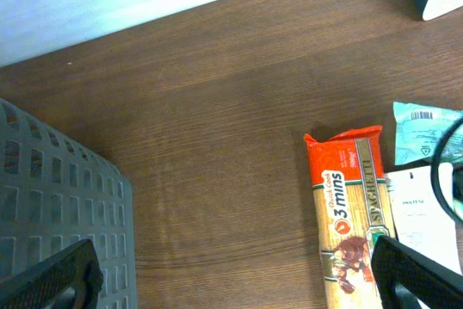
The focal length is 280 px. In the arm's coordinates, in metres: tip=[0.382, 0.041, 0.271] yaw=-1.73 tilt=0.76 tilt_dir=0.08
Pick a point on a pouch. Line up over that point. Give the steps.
Pouch: at (429, 128)
Spot straight below the gripper: (283, 240)
Error right in the image ≈ 0.177 m
Error up in the image ≈ 0.128 m
Image right, in the arm's axes = (cos(yaw), sin(yaw)) = (cos(-1.73), sin(-1.73)) = (-0.159, -0.987)
Image up, in the arm's axes = (-sin(yaw), cos(yaw)) = (0.987, -0.159)
Move = error right × image right + error up × image up = 0.177 × (-0.159, -0.987) + 0.128 × (0.987, -0.159) = (0.098, -0.195) m
New position = tip + move = (0.382, 0.041) + (0.098, -0.195) = (0.480, -0.154) m
Length of the move = √(0.098² + (-0.195)²) = 0.218 m
Lined up already (within 0.02 m)? 0.218 ≥ 0.02, so no
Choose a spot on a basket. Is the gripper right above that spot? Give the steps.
Basket: at (38, 224)
Spot straight below the gripper: (283, 240)
Error right in the image ≈ -0.178 m
Error up in the image ≈ 0.012 m
Image right, in the arm's axes = (cos(yaw), sin(yaw)) = (cos(-1.73), sin(-1.73)) = (-0.159, -0.987)
Image up, in the arm's axes = (-sin(yaw), cos(yaw)) = (0.987, -0.159)
Move = error right × image right + error up × image up = -0.178 × (-0.159, -0.987) + 0.012 × (0.987, -0.159) = (0.040, 0.174) m
New position = tip + move = (0.382, 0.041) + (0.040, 0.174) = (0.422, 0.215) m
Length of the move = √(0.040² + 0.174²) = 0.179 m
Lined up (within 0.02 m)? 0.179 ≥ 0.02, so no
